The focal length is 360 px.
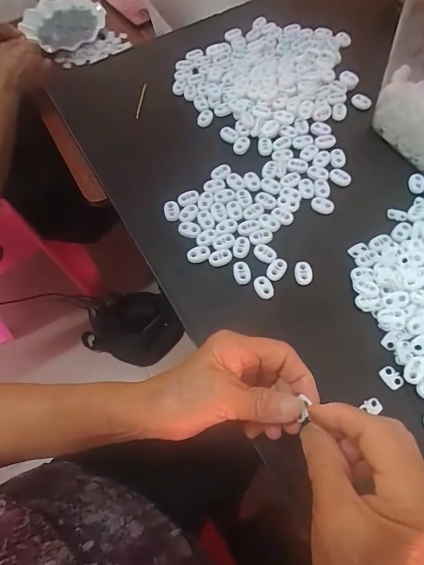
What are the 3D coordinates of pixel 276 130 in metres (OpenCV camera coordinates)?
(0.070, -0.165, 0.414)

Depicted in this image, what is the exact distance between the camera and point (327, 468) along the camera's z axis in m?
0.202

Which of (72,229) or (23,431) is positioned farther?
(72,229)

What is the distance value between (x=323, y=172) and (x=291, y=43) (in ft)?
0.670

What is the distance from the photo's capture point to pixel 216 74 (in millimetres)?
452

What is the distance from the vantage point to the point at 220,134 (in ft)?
1.362

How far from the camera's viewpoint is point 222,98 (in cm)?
43.4

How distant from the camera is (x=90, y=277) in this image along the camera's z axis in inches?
40.48

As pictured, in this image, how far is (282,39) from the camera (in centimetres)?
48.3

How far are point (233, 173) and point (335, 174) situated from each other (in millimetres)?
105

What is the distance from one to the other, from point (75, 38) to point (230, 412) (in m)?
0.944

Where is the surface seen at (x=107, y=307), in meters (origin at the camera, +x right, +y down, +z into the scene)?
(-0.327, 0.080, 1.116)

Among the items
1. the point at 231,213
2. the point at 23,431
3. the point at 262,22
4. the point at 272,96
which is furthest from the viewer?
the point at 262,22

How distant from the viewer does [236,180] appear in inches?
15.24

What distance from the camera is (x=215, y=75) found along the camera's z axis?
45.3cm

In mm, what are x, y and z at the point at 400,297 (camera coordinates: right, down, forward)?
(164, 14, 323)

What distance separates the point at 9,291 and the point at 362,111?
0.868 meters

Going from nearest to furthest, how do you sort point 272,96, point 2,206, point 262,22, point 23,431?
point 23,431 < point 272,96 < point 262,22 < point 2,206

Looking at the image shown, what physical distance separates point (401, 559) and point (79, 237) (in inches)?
35.27

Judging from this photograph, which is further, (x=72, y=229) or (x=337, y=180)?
(x=72, y=229)

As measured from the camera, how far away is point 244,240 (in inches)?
14.09

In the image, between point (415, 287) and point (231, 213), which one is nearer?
point (415, 287)

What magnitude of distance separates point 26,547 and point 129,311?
0.901 m
